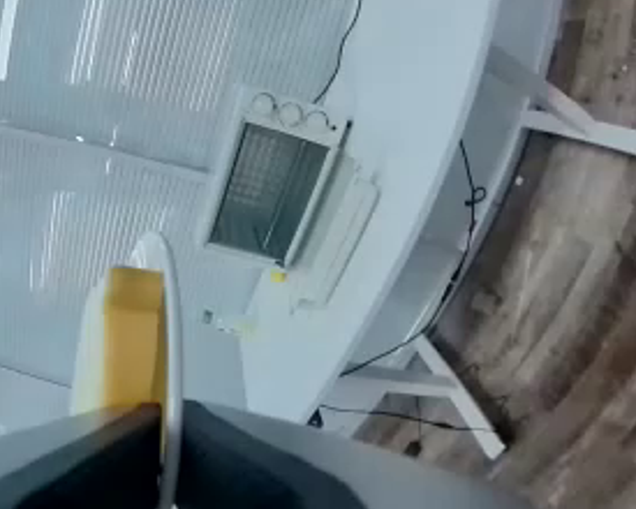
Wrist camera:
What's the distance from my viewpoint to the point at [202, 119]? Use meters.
0.932

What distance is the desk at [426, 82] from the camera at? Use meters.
0.569

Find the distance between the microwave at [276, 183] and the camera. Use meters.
1.047

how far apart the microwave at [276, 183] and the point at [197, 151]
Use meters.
0.256

